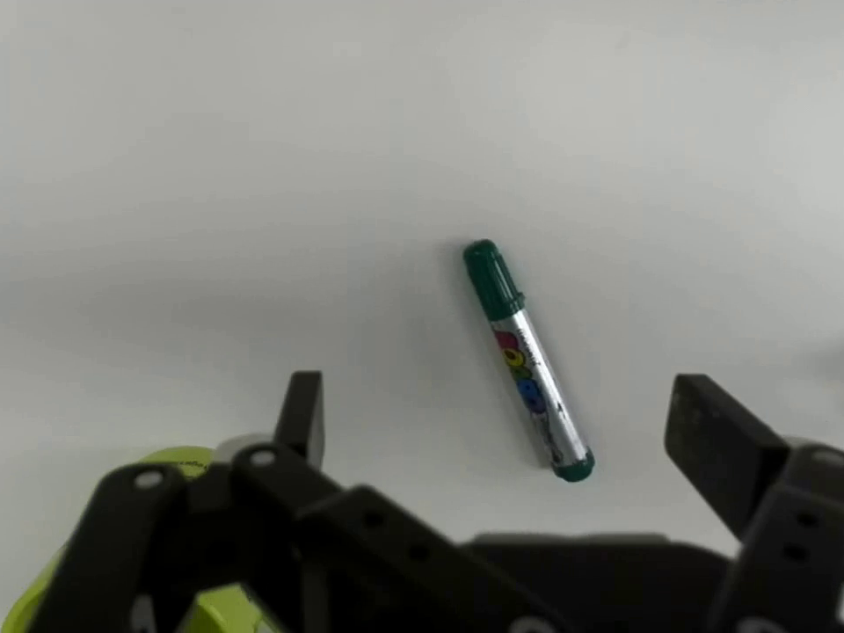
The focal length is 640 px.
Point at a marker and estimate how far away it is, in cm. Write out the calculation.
Location: (502, 300)
Opposite edges: (476, 242), (580, 480)
Size in pixels = √((580 − 476)² + (480 − 242)²) = 260 px
Actual size ≈ 12.2 cm
Depth = focal length × actual size / size in pixels = 640 × 12.2 / 260 = 30.0 cm
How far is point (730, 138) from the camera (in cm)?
27.3
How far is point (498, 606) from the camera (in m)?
0.073
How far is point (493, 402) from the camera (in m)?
0.302
